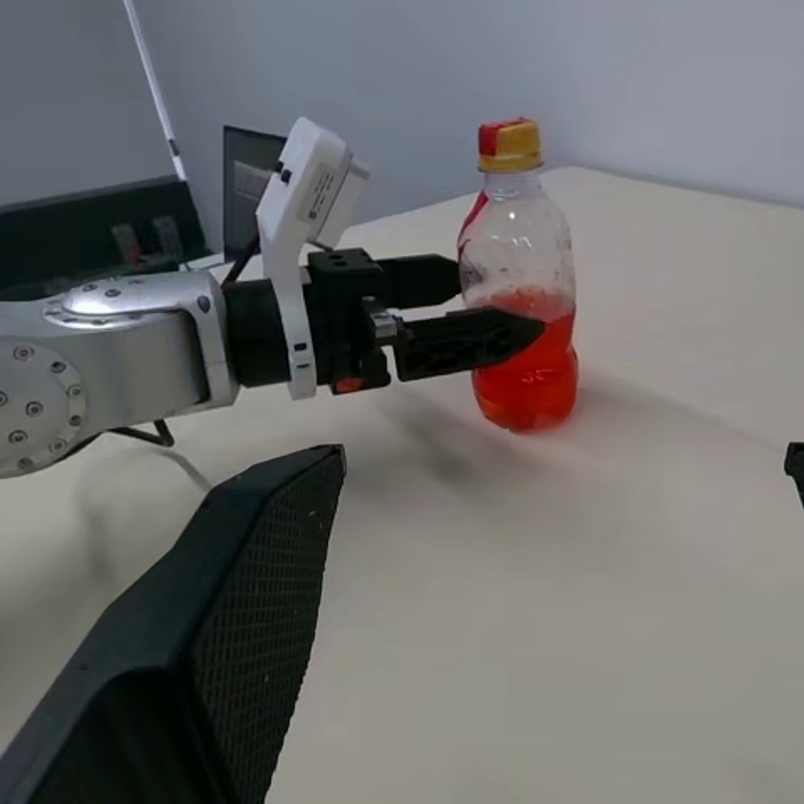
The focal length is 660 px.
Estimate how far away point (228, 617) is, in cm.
6.3
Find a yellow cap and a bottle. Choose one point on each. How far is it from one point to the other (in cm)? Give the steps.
Yellow cap: pixel (511, 149), depth ≈ 29.2 cm
Bottle: pixel (515, 243), depth ≈ 31.3 cm
Offset in the image plane ≈ 3.7 cm
Depth offset = 31.3 - 29.2 = 2.1 cm
Distance = √(offset in the image plane² + depth offset²) = √(3.7² + 2.1²) = 4.3 cm
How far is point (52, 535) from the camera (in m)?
0.324
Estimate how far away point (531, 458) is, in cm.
35.3
